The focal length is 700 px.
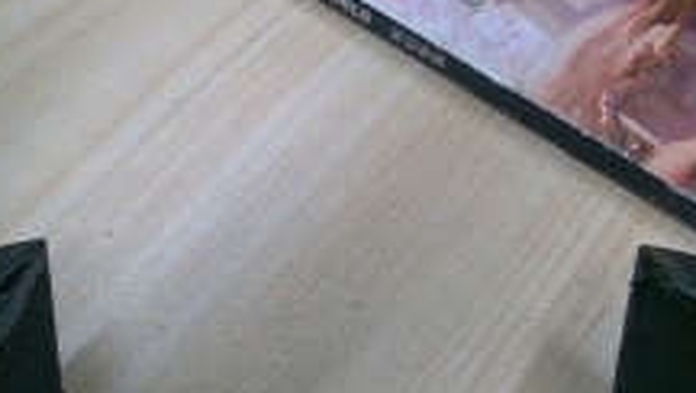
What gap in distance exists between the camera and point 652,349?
0.088 metres

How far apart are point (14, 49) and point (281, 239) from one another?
0.212 ft

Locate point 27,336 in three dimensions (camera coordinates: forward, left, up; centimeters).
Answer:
(7.6, 3.7, -1.6)

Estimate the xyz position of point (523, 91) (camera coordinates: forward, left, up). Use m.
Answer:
(0.126, -0.030, 0.018)

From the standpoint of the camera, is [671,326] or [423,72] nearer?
[671,326]

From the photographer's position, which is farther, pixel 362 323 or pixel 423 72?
pixel 423 72

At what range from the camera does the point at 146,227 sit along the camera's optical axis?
0.111 meters

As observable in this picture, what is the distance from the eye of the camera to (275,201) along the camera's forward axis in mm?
117

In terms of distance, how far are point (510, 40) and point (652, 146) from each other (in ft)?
0.100

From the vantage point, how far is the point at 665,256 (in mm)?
93

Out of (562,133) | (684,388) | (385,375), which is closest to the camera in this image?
(684,388)

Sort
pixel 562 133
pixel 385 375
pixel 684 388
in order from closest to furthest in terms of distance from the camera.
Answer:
pixel 684 388 < pixel 385 375 < pixel 562 133

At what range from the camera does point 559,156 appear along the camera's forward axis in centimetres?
12.8

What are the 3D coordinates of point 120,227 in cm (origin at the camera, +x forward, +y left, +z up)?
(11.1, 3.7, -0.5)

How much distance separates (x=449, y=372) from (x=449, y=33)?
62 mm

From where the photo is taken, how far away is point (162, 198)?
0.376 ft

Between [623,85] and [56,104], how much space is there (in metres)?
0.100

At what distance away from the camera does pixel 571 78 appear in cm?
12.8

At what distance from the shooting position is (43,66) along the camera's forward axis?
12.7 cm

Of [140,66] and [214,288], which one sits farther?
[140,66]

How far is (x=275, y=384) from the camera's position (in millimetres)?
100

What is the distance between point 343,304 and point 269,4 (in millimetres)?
66

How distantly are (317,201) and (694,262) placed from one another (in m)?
0.056
